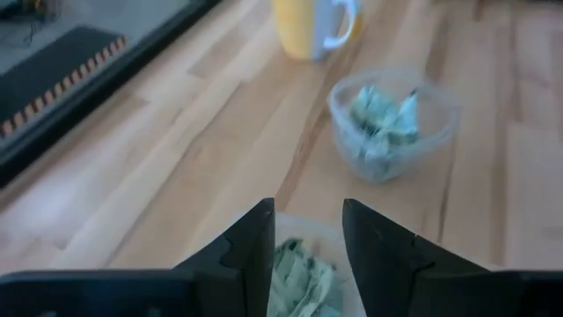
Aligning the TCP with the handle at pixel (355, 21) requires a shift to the right.
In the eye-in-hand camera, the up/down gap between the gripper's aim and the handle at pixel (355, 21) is 8.9 cm up.
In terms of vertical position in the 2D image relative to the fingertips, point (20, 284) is further down.
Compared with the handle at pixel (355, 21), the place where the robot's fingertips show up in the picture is lower.
